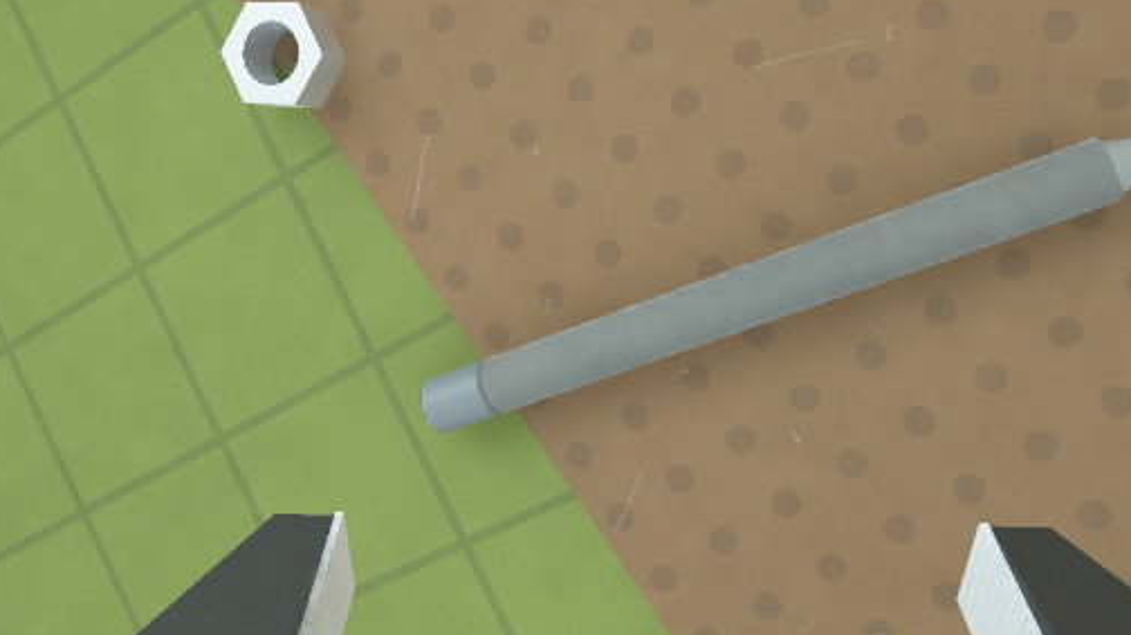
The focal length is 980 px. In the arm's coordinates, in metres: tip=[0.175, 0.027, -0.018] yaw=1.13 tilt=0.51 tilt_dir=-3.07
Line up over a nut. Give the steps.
Nut: pixel (259, 50)
Spot straight below the gripper: (724, 424)
Error right in the image ≈ -0.093 m
Error up in the image ≈ 0.069 m
Image right, in the arm's axes = (cos(yaw), sin(yaw)) = (cos(1.13), sin(1.13)) = (0.427, 0.904)
Image up, in the arm's axes = (-sin(yaw), cos(yaw)) = (-0.904, 0.427)
Move = error right · image right + error up · image up = -0.093 · (0.427, 0.904) + 0.069 · (-0.904, 0.427) = (-0.102, -0.055) m
Goal = tip + move = (0.175, 0.027) + (-0.102, -0.055) = (0.073, -0.028) m
Distance to move = √((-0.102)² + (-0.055)²) = 0.116 m
Lined up already (within 0.02 m)? 0.116 ≥ 0.02, so no
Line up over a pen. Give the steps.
Pen: pixel (804, 277)
Spot straight below the gripper: (724, 424)
Error right in the image ≈ 0.014 m
Error up in the image ≈ 0.029 m
Image right, in the arm's axes = (cos(yaw), sin(yaw)) = (cos(1.13), sin(1.13)) = (0.427, 0.904)
Image up, in the arm's axes = (-sin(yaw), cos(yaw)) = (-0.904, 0.427)
Move = error right · image right + error up · image up = 0.014 · (0.427, 0.904) + 0.029 · (-0.904, 0.427) = (-0.020, 0.025) m
Goal = tip + move = (0.175, 0.027) + (-0.020, 0.025) = (0.155, 0.052) m
Distance to move = √((-0.020)² + 0.025²) = 0.032 m
Lined up already (within 0.02 m)? 0.032 ≥ 0.02, so no
